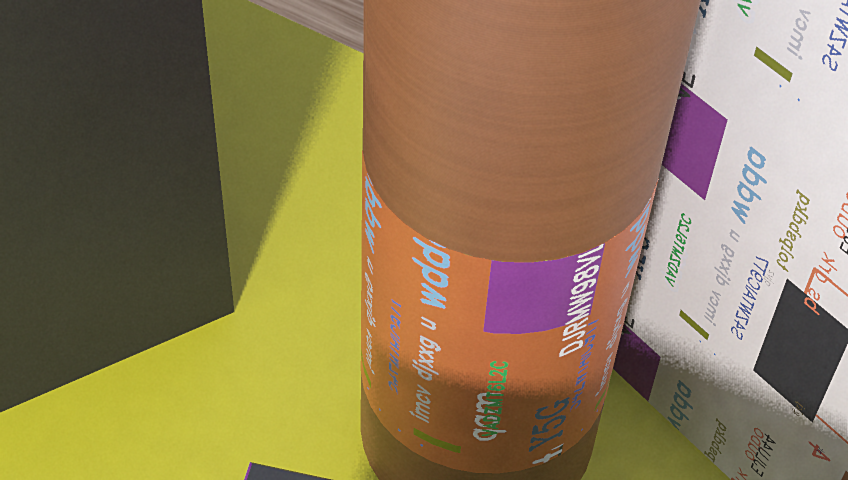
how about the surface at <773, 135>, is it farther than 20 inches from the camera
No

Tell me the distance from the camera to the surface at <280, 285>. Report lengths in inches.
23.6 inches

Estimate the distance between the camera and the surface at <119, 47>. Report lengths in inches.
18.1 inches

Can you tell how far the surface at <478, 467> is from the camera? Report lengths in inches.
19.7 inches

